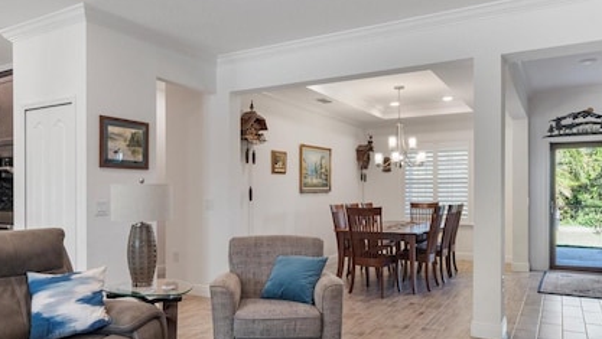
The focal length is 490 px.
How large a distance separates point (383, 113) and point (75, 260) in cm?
597

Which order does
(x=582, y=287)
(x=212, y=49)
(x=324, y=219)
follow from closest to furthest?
(x=212, y=49) → (x=582, y=287) → (x=324, y=219)

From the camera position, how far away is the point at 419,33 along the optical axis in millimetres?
4265

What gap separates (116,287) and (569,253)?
258 inches

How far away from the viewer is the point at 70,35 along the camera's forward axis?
3970mm

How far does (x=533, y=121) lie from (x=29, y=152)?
21.9 feet

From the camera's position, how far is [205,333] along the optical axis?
3.92m

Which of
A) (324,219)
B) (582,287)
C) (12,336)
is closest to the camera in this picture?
(12,336)

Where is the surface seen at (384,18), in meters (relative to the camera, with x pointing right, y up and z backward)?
(0.70, 1.27, -4.18)

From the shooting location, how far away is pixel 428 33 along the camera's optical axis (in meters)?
4.23

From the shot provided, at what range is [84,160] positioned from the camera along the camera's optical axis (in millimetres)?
3836

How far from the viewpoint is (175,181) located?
18.5ft

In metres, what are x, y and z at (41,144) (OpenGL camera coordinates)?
(-2.25, 0.21, -4.13)

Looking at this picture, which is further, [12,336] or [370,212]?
[370,212]

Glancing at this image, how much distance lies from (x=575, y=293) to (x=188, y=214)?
14.8 feet

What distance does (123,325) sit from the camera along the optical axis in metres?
2.42

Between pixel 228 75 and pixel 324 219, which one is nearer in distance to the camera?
pixel 228 75

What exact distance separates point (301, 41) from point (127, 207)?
254 cm

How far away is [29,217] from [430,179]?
6466 mm

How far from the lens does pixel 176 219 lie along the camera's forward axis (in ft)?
18.4

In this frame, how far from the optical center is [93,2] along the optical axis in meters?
3.70

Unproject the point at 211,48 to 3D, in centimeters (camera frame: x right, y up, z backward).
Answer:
(-91, 122, -494)

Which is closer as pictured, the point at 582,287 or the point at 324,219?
the point at 582,287
